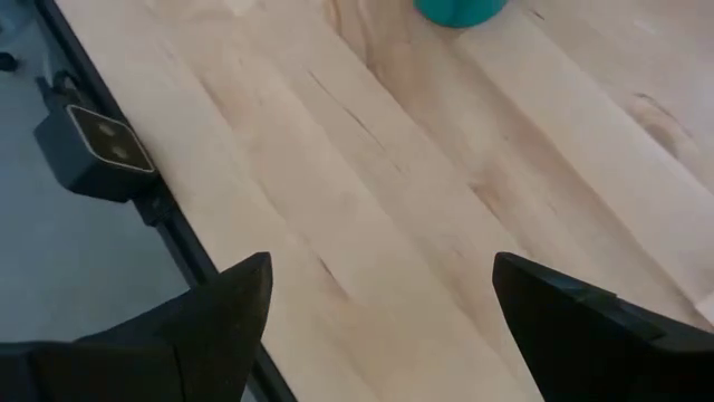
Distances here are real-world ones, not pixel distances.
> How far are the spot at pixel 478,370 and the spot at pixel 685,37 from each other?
21.4 centimeters
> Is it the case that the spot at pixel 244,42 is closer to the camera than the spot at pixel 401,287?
no
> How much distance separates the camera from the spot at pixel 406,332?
19.6 centimeters
